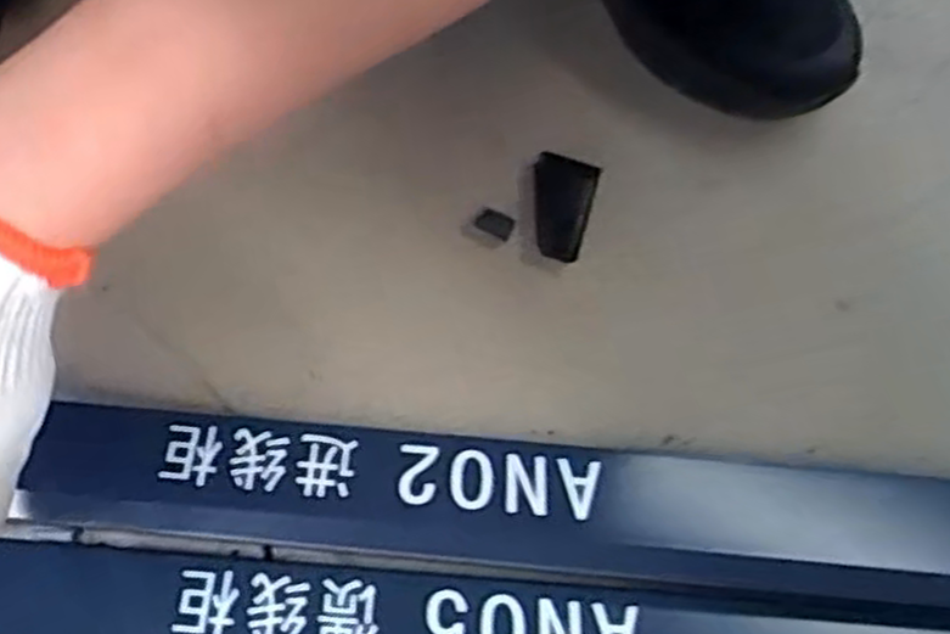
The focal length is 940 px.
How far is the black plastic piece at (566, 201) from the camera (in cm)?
50.9
